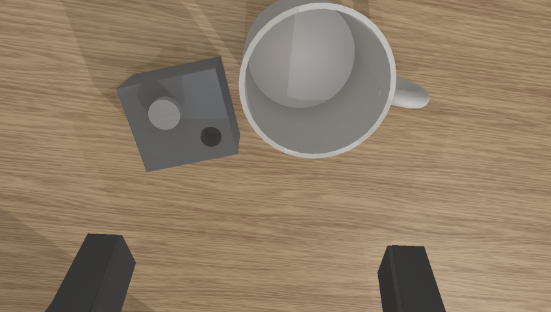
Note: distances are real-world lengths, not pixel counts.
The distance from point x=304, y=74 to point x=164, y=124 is 111mm.
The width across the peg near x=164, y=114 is 21mm.
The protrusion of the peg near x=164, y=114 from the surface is 8mm.
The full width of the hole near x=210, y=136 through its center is 15mm.
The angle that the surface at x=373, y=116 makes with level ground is 90°.
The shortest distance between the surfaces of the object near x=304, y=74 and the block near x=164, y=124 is 16mm.
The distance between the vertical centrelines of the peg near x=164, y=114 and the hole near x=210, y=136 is 35mm.
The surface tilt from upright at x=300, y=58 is 90°.
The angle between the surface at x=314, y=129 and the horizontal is 90°.
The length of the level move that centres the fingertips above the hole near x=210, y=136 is 39mm.
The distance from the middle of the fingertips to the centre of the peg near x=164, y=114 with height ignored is 62mm.
